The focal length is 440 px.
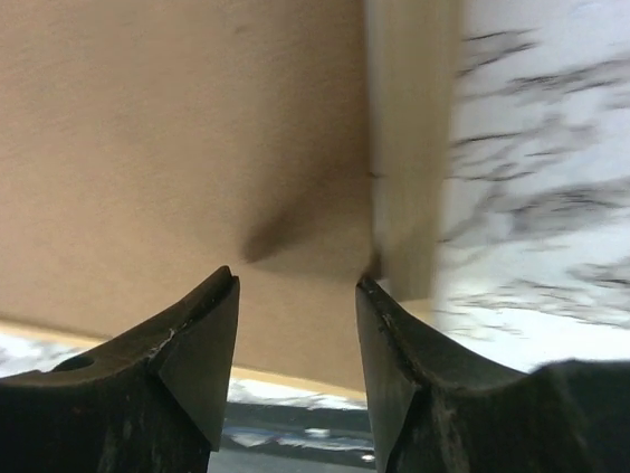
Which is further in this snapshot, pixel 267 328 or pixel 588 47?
pixel 267 328

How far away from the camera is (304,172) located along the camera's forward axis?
5.01 inches

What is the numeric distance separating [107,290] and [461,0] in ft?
0.64

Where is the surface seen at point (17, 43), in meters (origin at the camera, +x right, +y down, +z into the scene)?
(-0.081, -0.052, 0.116)

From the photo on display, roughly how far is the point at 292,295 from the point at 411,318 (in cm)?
8.0

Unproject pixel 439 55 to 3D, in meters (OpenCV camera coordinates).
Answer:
(0.027, -0.039, 0.094)

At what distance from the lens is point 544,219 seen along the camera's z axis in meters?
0.12

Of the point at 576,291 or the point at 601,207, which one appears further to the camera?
the point at 576,291

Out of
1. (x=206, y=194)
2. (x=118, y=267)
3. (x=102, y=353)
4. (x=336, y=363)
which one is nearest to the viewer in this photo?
(x=102, y=353)

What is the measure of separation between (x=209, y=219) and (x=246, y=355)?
105 mm

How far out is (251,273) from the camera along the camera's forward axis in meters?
0.17

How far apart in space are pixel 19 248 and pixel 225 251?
0.358 ft

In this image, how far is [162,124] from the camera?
126mm

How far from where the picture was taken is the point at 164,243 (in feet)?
0.56

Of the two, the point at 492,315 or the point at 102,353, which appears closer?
the point at 102,353

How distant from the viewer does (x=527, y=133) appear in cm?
10.4

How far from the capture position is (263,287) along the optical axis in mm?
177

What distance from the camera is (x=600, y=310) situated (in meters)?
0.15

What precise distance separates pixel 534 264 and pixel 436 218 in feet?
0.12

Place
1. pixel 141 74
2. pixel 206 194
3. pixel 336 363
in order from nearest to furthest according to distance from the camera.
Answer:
pixel 141 74, pixel 206 194, pixel 336 363

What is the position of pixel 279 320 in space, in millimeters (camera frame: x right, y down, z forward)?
(-16, 37, 194)

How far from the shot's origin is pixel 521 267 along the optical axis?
5.58 inches

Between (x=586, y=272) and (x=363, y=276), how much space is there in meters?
0.07
